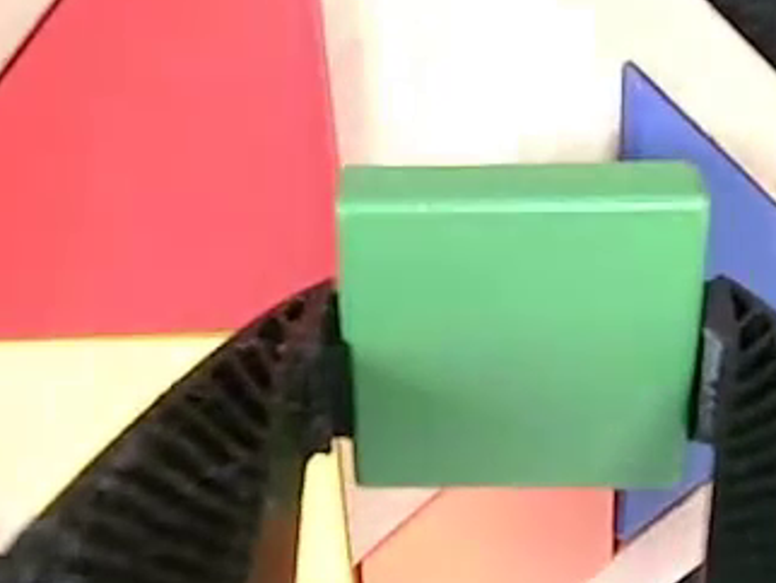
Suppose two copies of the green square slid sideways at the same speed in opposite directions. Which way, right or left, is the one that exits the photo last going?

left

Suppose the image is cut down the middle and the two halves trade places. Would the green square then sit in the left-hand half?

yes

